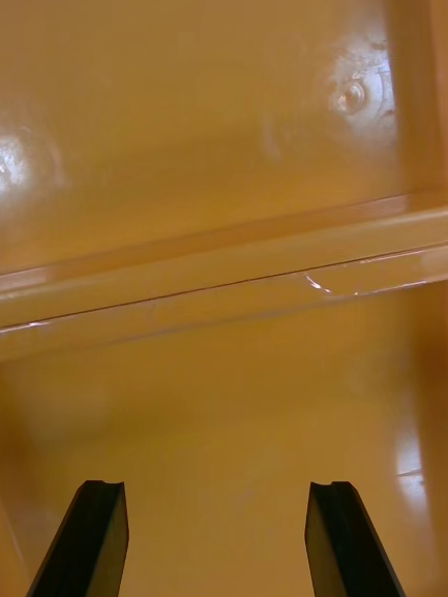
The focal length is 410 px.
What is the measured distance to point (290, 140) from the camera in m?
0.220

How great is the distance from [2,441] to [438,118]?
323 millimetres

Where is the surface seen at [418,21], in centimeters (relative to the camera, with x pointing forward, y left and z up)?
(20.7, -10.0, 14.3)

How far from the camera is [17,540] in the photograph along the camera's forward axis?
0.908 feet

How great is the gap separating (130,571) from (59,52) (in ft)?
1.080

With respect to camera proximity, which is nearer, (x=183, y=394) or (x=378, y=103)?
(x=378, y=103)

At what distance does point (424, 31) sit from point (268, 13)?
81 mm

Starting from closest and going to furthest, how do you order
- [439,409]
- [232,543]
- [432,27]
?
[432,27], [439,409], [232,543]

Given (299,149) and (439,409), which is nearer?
(299,149)

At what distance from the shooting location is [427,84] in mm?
214

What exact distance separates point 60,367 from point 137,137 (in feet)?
0.469

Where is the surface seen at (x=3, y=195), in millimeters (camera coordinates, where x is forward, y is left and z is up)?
(227, 124, 58)

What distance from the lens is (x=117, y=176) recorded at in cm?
22.4

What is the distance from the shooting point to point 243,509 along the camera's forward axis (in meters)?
0.270

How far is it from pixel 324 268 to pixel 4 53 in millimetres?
200

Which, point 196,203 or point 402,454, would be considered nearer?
point 196,203

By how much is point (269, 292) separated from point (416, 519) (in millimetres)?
209

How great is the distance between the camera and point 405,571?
11.02 inches

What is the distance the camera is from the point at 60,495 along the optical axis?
269 mm

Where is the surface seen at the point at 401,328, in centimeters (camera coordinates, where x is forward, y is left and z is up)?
(24.3, -10.5, -1.8)

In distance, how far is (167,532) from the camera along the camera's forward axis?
27.4 centimetres

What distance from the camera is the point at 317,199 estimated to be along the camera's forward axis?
22.7 centimetres

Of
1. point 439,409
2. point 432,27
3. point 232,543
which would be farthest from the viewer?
point 232,543
